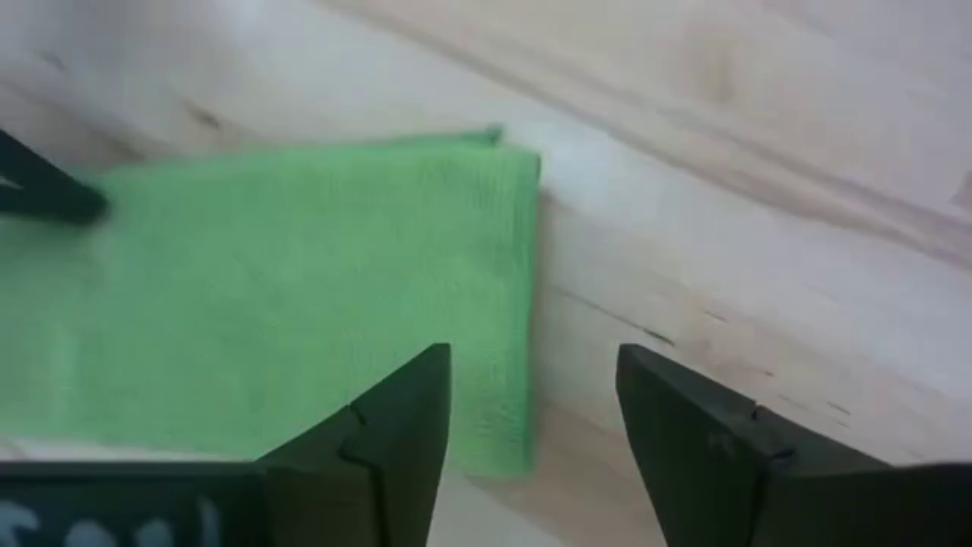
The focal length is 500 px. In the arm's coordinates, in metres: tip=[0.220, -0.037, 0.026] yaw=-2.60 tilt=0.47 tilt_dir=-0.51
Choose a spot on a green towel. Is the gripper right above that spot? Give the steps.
Green towel: at (281, 266)
Where the gripper would land: (556, 343)
Gap right in the image ≈ -0.093 m
Gap up in the image ≈ 0.024 m
Image right, in the arm's axes = (cos(yaw), sin(yaw)) = (cos(-2.60), sin(-2.60)) = (-0.857, -0.516)
Image up, in the arm's axes = (-sin(yaw), cos(yaw)) = (0.516, -0.857)
Move = gap right * image right + gap up * image up = -0.093 * (-0.857, -0.516) + 0.024 * (0.516, -0.857) = (0.092, 0.027) m
Goal = tip + move = (0.220, -0.037) + (0.092, 0.027) = (0.312, -0.010) m
Distance to move = sqrt(0.092^2 + 0.027^2) = 0.096 m
Lined up (within 0.02 m)? 0.096 >= 0.02, so no
